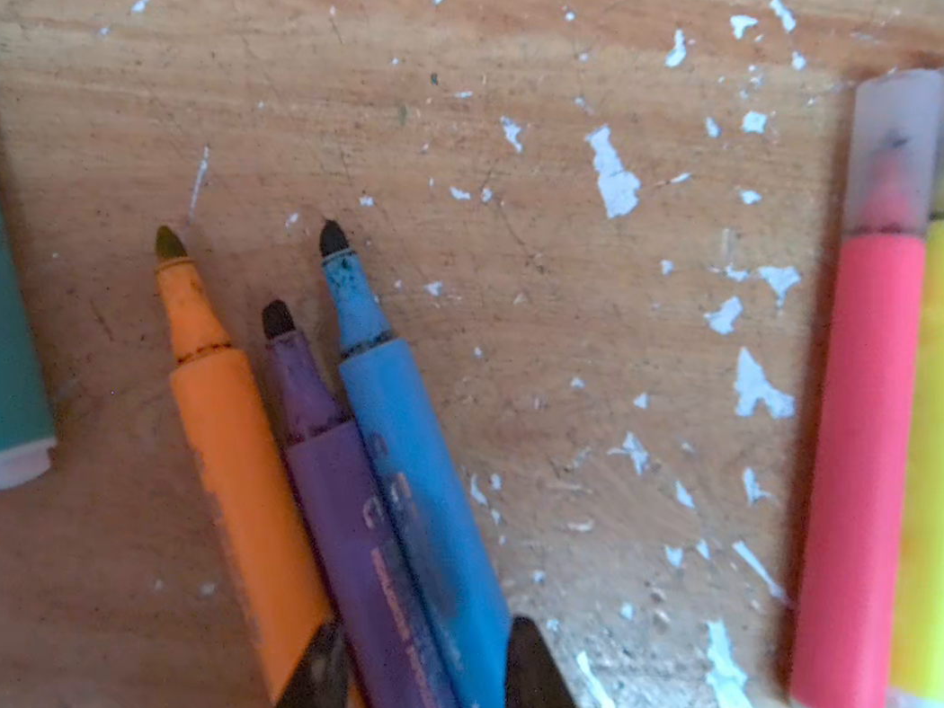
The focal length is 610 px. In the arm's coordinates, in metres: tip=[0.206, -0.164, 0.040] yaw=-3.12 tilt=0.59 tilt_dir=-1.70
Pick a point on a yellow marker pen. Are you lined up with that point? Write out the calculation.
Yellow marker pen: at (934, 574)
Going straight down, the gripper lands at: (396, 612)
Offset right in the picture ~ 0.109 m
Offset up in the picture ~ 0.004 m
Picture right, in the arm's axes = (cos(yaw), sin(yaw)) = (cos(-3.12), sin(-3.12)) = (-1.000, -0.022)
Picture up, in the arm's axes = (-sin(yaw), cos(yaw)) = (0.022, -1.000)
Move = offset right * picture right + offset up * picture up = 0.109 * (-1.000, -0.022) + 0.004 * (0.022, -1.000) = (-0.109, -0.006) m
Goal = tip + move = (0.206, -0.164) + (-0.109, -0.006) = (0.097, -0.170) m
Length of the move = sqrt((-0.109)**2 + (-0.006)**2) = 0.109 m
Lined up (within 0.02 m)? 0.109 >= 0.02, so no
